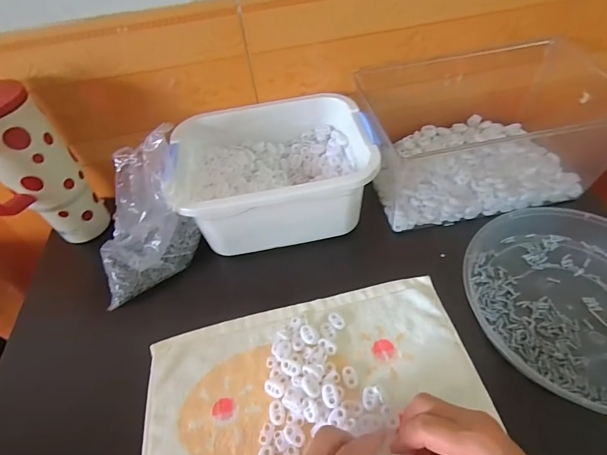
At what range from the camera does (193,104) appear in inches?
20.19

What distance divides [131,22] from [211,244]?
0.27 meters

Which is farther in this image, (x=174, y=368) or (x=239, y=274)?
(x=239, y=274)

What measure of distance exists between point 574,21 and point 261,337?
62.3cm

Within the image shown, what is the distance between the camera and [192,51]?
0.45 m

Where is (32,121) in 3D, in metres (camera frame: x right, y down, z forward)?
(-0.314, -0.123, 0.409)

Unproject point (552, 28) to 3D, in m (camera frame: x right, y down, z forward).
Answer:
(0.368, -0.293, 0.521)

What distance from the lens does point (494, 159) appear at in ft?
1.74

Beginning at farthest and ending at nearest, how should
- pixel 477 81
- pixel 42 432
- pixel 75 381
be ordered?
pixel 477 81 > pixel 75 381 > pixel 42 432

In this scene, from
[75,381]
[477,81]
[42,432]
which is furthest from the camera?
[477,81]

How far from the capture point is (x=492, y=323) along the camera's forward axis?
1.273 ft

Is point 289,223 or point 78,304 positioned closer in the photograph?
point 289,223

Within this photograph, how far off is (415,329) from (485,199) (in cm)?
21.0

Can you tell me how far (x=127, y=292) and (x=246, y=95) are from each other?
31.0cm

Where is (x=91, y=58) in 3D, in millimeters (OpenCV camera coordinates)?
(-252, -201, 421)

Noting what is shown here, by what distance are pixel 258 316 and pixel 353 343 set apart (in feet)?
0.38

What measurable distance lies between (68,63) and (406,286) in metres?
0.49

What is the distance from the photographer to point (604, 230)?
43.2 cm

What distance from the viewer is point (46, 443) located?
0.48 metres

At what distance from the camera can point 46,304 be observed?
484mm

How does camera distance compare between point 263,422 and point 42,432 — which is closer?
point 263,422

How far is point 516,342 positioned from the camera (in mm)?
373

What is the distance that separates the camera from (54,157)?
439 millimetres
